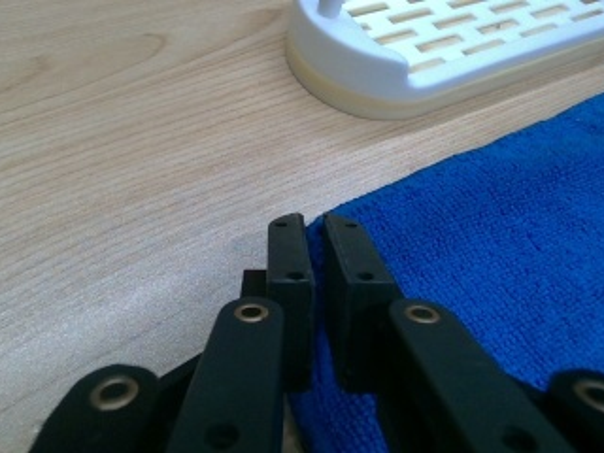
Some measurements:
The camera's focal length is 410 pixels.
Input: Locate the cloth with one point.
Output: (533, 255)
